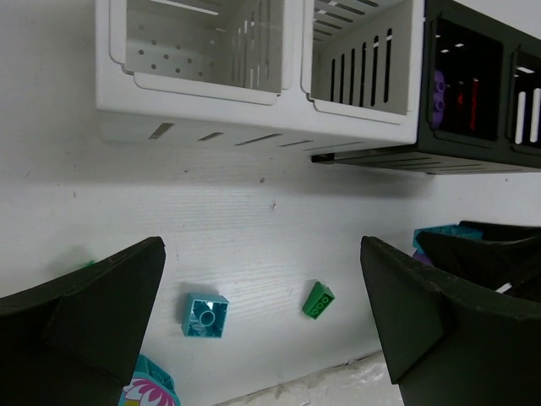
Question: which way does the green two-stud lego seen at 319,298 move in the image to get to the white slatted container seen at 207,74, up or down?
(1) up (2) down
Answer: 1

Question: Going by the photo, to move the purple lego seen at 440,86 to where the green two-stud lego seen at 319,298 is, would you go right or left?
(1) right (2) left
Answer: 2

Question: Does the green two-stud lego seen at 319,298 measure over 0.01 meters across?
(1) No (2) Yes
Answer: 2

Question: To reach the white slatted container seen at 207,74, which way would the purple lego seen at 440,86 need to slide across the image, right or left?
(1) left (2) right
Answer: 1

Question: Is the green two-stud lego seen at 319,298 located up or down from the purple lego seen at 440,86, as seen in the picture?
(1) down (2) up
Answer: 1

